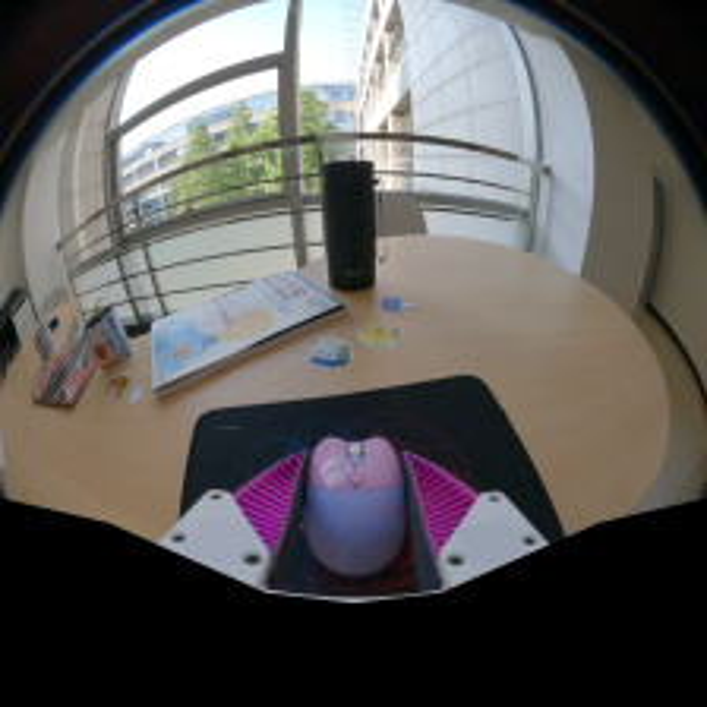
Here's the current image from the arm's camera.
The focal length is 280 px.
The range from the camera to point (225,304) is 0.407 m.
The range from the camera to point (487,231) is 1.509 m.
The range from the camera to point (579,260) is 1.057 m.
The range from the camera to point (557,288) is 0.470 m.
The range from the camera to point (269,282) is 0.459 m.
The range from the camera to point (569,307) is 0.408 m.
